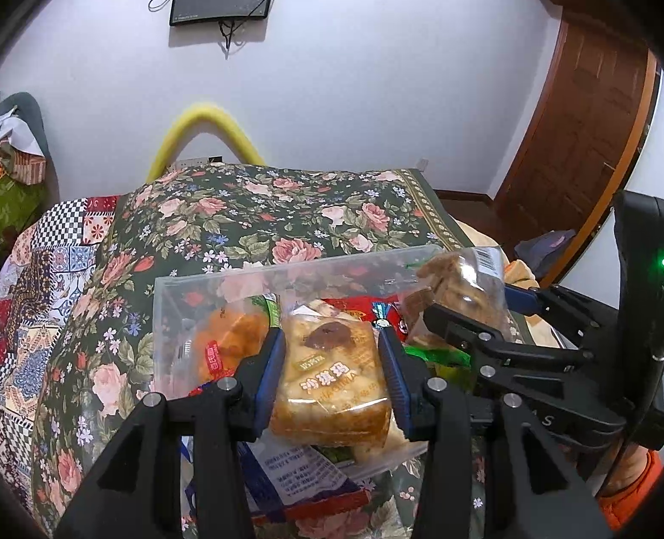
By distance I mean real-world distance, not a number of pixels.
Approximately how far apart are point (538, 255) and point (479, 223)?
53.8 cm

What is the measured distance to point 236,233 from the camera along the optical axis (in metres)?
0.302

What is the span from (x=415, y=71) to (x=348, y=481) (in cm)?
149.0

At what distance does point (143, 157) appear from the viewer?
0.900 meters

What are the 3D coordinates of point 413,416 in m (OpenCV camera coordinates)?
(0.024, 0.044, 0.067)

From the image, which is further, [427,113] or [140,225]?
[427,113]

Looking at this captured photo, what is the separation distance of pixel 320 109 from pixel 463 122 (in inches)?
36.61

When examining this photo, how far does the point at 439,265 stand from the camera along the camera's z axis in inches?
6.21

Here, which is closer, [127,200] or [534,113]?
[127,200]

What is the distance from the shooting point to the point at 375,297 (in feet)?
0.796

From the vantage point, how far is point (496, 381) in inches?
3.14

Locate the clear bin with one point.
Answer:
(298,269)

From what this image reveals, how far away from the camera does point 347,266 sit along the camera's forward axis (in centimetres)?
21.3

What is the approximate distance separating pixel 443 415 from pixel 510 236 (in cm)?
210.9

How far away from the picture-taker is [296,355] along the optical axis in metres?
0.106

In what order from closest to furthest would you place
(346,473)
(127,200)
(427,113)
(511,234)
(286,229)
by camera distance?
1. (346,473)
2. (286,229)
3. (127,200)
4. (427,113)
5. (511,234)

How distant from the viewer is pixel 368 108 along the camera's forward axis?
44.18 inches

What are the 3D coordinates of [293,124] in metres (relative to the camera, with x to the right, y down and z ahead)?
(-0.180, -0.676, 1.084)
